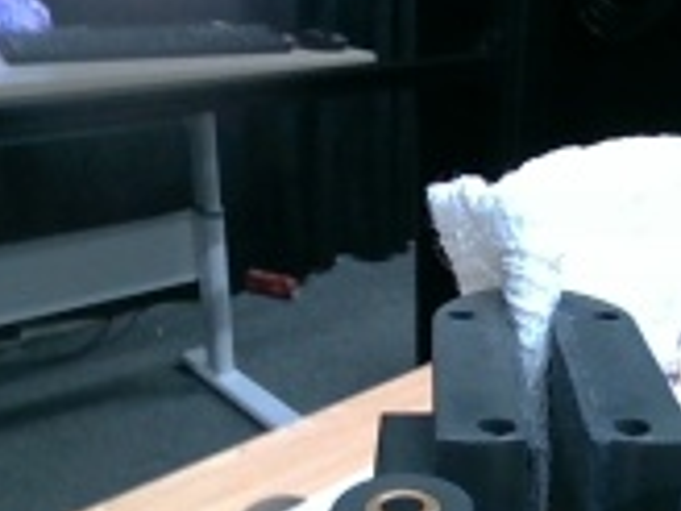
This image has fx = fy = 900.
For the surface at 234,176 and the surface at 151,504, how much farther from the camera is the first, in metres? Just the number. 1.84
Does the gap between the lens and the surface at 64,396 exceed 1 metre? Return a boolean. true
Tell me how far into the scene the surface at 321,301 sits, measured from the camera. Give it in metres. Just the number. 2.44
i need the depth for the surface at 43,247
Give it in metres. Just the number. 1.73
